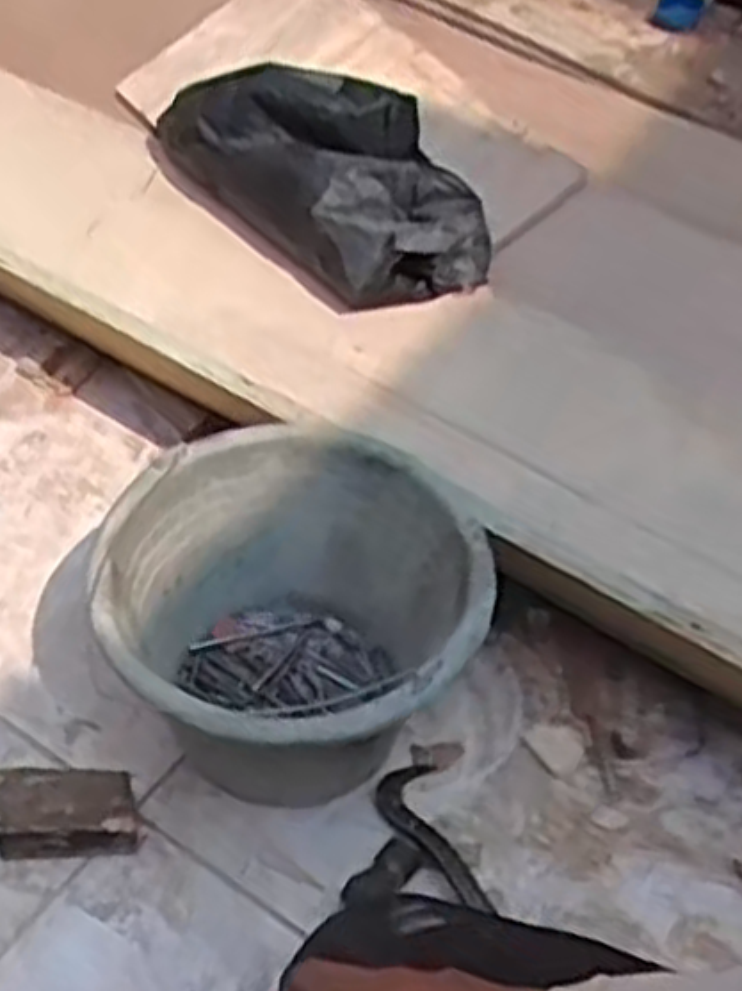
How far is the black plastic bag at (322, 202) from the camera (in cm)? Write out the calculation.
Opposite edges: (218, 75), (482, 285)
Physical span ≈ 29.1 cm
Apparent span = sqrt((482 - 218)^2 + (285 - 75)^2) = 337 px
Focal length ≈ 1270 px
Depth = focal length * physical span / apparent span = 1270 * 29.1 / 337 = 109.7 cm
